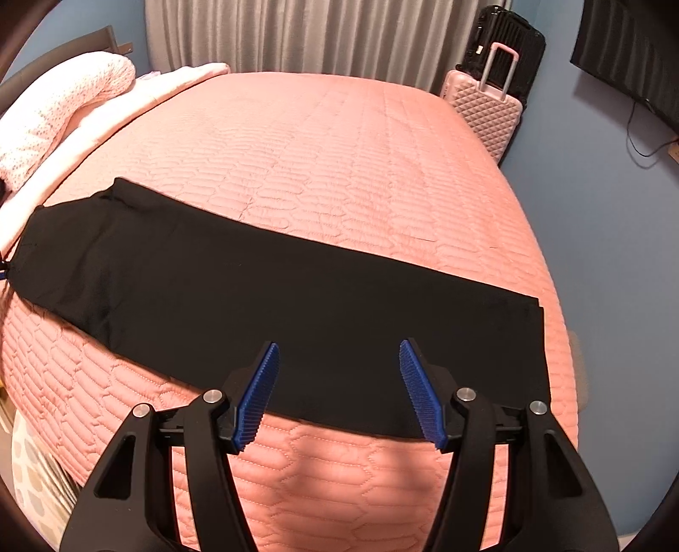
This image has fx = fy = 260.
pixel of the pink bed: (339, 170)
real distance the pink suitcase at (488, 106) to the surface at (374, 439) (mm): 1476
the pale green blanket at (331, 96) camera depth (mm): Not visible.
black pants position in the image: (272, 306)
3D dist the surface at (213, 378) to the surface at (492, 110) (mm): 1528
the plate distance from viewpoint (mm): Can't see any plate.
